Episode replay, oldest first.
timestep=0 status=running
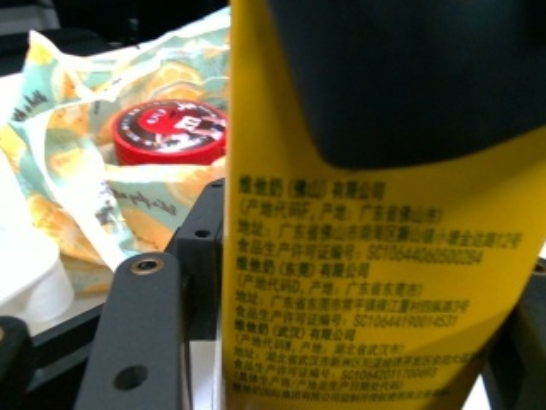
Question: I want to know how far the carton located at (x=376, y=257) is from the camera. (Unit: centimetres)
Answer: 5

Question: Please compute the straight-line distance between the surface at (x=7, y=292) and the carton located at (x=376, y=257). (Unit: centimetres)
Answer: 11

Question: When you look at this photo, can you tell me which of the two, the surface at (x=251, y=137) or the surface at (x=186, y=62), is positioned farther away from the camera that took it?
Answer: surface at (x=186, y=62)

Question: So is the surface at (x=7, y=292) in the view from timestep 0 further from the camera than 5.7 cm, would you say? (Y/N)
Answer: Y

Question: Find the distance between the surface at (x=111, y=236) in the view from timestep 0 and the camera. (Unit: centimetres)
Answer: 15

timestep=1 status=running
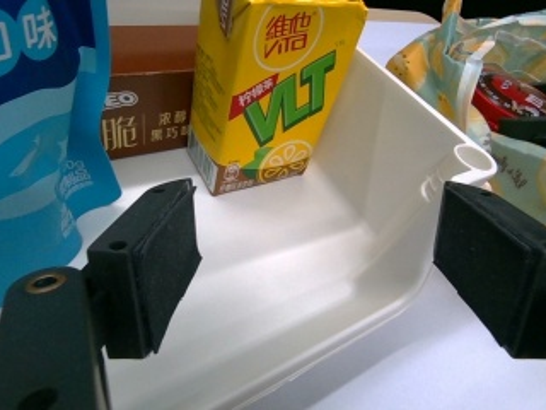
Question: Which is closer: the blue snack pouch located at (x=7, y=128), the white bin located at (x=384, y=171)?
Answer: blue snack pouch

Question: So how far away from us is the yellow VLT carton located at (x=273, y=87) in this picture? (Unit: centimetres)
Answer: 17

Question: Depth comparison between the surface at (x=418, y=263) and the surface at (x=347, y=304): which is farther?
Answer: surface at (x=347, y=304)

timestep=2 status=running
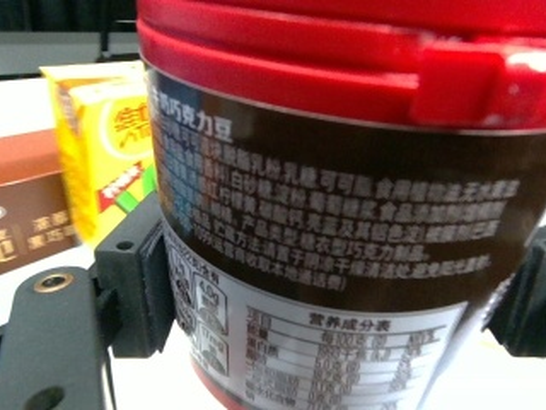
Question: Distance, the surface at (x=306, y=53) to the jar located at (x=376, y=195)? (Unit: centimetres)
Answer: 2

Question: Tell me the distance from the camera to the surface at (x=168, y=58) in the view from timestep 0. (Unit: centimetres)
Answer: 26

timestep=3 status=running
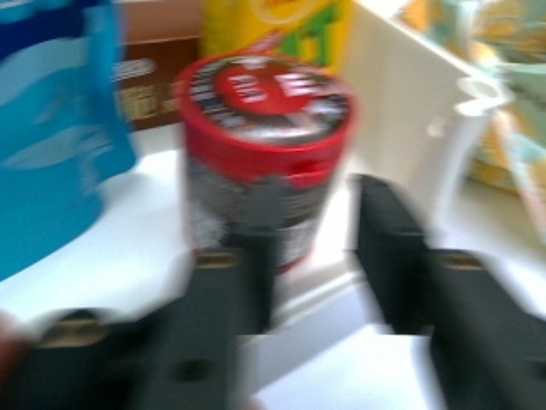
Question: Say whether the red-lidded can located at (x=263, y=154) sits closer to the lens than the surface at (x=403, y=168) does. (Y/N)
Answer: Y

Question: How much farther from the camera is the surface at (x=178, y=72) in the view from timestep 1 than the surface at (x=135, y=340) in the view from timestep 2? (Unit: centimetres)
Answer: 11

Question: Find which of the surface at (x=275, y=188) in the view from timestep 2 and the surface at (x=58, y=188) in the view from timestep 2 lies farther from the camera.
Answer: surface at (x=58, y=188) in the view from timestep 2

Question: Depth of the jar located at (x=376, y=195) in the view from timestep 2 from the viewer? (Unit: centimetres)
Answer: 4

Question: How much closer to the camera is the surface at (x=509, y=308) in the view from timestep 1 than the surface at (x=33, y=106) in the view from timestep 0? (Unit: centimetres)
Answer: 10

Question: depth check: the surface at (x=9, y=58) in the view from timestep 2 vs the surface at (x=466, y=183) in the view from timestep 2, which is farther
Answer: surface at (x=9, y=58) in the view from timestep 2

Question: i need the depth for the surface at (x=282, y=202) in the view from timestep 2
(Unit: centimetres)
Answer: 5

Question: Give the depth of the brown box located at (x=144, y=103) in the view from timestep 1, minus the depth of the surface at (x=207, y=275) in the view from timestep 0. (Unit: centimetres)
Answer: 11

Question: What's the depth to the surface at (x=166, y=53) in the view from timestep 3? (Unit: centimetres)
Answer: 20

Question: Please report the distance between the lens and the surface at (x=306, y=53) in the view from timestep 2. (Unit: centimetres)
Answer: 4

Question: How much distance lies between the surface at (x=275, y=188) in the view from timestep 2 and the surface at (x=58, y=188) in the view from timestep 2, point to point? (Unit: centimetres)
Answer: 19

